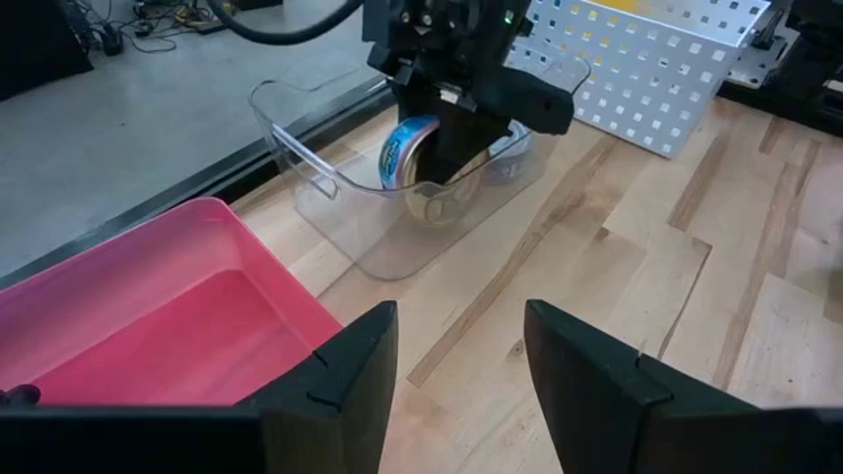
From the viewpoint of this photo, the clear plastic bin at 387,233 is 35 cm away.
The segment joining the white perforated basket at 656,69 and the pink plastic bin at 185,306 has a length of 47 cm.
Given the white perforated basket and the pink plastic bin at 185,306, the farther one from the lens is the white perforated basket.
